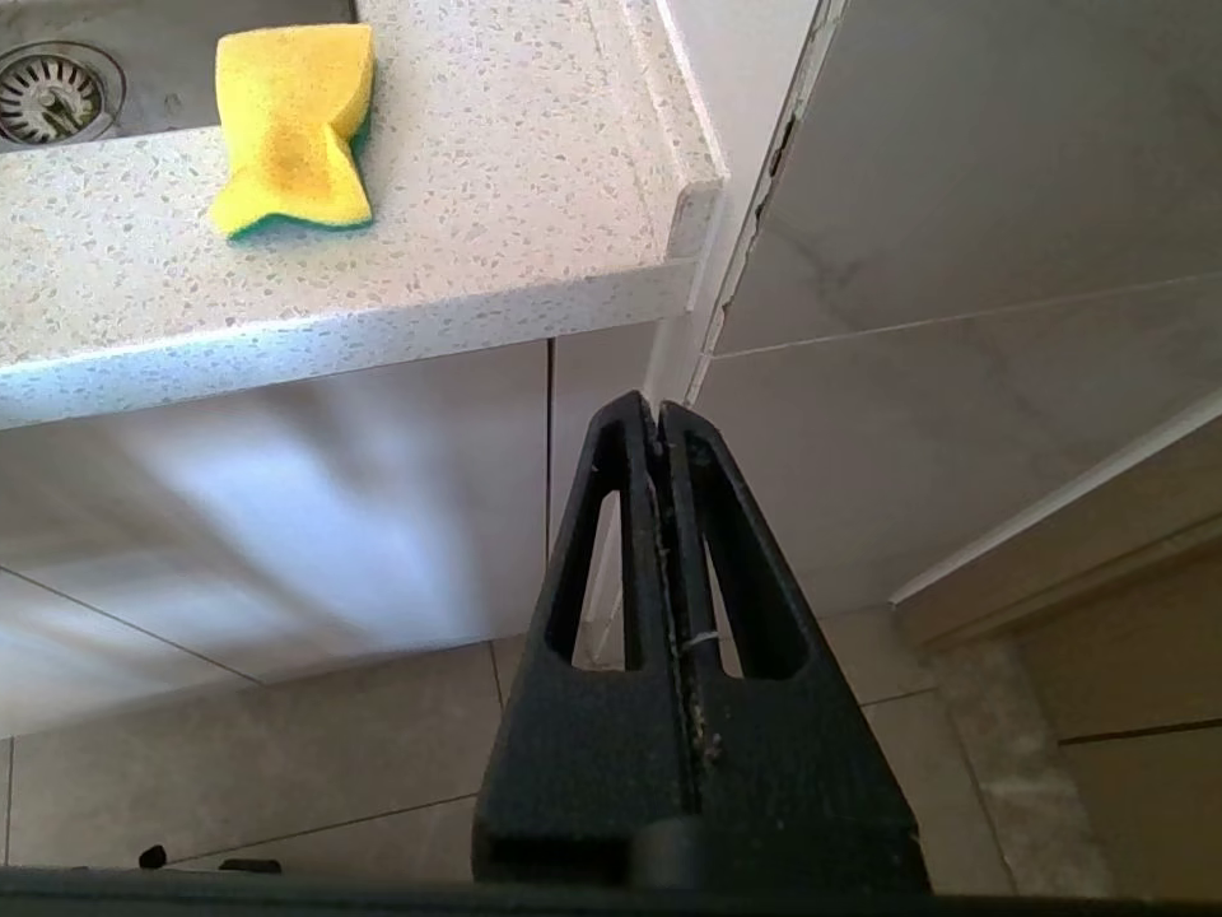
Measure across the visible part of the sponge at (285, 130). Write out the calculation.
Real size ≈ 5.5 cm
Edges: (220, 129), (364, 132)
Size in the image = √((364 − 220)² + (132 − 129)²) = 144 px
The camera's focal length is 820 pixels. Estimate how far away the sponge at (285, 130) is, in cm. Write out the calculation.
Depth = focal length × real size ÷ size in the image = 820 × 5.5 ÷ 144 = 31.3 cm
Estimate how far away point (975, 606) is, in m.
1.006
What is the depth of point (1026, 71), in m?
0.235
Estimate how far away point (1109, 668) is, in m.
0.971
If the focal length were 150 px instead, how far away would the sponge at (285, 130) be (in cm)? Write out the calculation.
Depth = focal length × real size ÷ size in the image = 150 × 5.5 ÷ 144 = 5.7 cm
